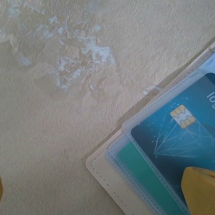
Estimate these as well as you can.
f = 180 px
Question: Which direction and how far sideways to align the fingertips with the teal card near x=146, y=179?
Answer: Right 1.3 inches.

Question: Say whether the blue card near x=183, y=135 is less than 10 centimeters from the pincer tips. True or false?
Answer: True.

